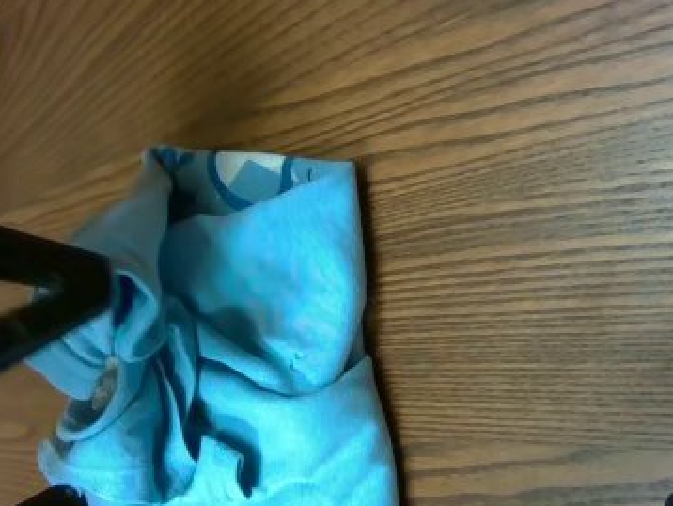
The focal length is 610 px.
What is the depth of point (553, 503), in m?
0.23
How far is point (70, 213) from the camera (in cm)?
39.9
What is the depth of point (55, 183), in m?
0.40
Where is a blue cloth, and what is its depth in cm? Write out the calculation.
Position in the image: (219, 446)
Edges: (67, 407), (372, 378)
Size in pixels = √((372 − 67)² + (407 − 378)²) = 306 px
Physical size ≈ 12.9 cm
Distance = focal length × physical size / size in pixels = 610 × 12.9 / 306 = 25.7 cm
